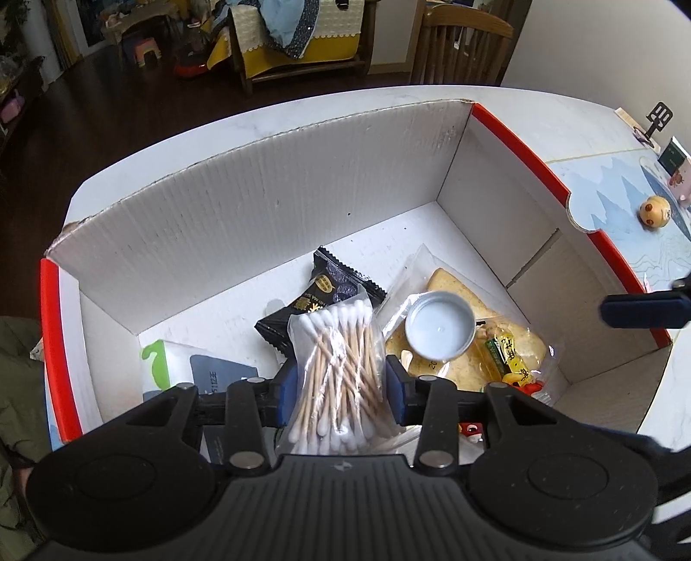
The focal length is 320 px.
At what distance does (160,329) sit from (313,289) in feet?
0.39

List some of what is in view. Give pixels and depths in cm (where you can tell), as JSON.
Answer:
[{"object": "white cardboard box", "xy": [259, 181], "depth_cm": 16.5}, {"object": "small round yellow toy", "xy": [654, 210]}, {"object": "dark card", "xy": [225, 376]}, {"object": "green-and-white pack", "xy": [162, 365], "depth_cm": 14.0}, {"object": "black snack packet", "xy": [328, 294], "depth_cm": 19.3}]

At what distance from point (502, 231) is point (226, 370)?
211 millimetres

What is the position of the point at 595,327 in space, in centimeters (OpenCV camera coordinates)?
(17.0, 2.7, 16.9)

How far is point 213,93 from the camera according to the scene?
1566mm

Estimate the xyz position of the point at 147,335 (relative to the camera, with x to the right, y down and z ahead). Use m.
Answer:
(-0.142, 0.035, 0.203)

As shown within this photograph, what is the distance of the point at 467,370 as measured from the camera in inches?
7.18

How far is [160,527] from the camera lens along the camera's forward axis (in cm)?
3.6

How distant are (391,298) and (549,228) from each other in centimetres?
11.8

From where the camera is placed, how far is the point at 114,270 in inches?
5.82

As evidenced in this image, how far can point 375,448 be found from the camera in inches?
4.88

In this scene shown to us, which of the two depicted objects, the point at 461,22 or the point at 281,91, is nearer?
the point at 461,22

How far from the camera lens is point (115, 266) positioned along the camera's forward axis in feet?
0.48

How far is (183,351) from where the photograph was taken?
0.15 metres

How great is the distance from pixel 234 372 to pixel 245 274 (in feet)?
0.25

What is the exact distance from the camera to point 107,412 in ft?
0.36

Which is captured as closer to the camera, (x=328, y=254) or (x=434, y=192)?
(x=328, y=254)

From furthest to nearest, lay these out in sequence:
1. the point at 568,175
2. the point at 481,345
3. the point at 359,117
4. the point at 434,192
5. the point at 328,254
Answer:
the point at 568,175 → the point at 434,192 → the point at 328,254 → the point at 481,345 → the point at 359,117
